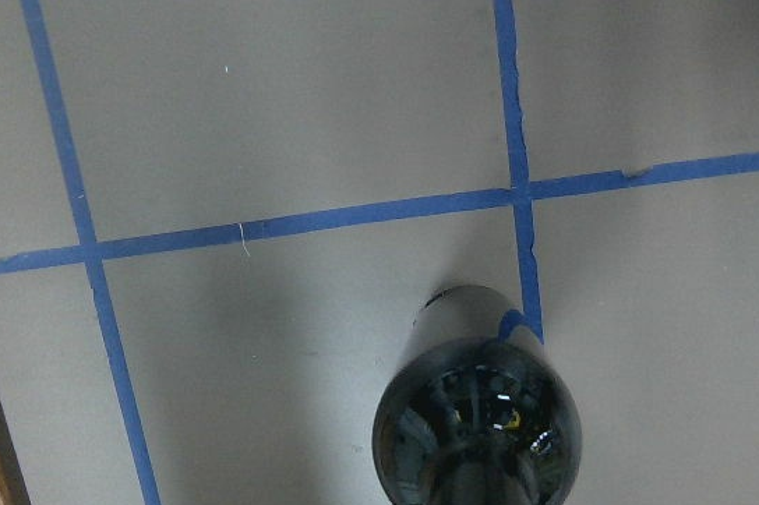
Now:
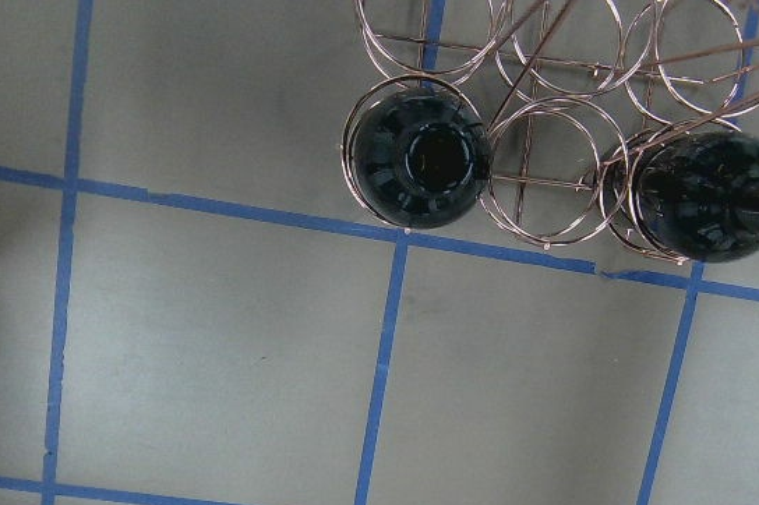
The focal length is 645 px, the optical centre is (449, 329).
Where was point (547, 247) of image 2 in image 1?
out of view
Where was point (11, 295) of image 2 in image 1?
hidden
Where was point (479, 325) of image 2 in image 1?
out of view
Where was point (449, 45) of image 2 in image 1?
out of view
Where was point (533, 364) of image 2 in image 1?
out of view
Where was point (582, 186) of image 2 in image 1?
out of view
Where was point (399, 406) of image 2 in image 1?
out of view
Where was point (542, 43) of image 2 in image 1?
out of view
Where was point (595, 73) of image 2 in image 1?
out of view
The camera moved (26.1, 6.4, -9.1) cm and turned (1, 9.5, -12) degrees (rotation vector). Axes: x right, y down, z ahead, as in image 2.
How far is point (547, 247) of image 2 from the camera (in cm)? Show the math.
In image 1: out of view, so can't triangulate
Depth ≈ 50.7 cm
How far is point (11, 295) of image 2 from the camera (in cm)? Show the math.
In image 1: hidden, so can't triangulate
Depth ≈ 47.6 cm
